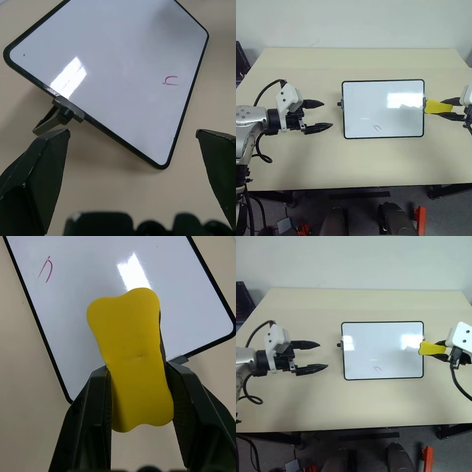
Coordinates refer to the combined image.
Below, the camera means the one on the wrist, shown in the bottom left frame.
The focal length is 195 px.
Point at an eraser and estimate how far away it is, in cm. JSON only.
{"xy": [132, 364], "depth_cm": 8.6}
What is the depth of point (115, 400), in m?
0.085
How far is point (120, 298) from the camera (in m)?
0.091
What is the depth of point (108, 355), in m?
0.088
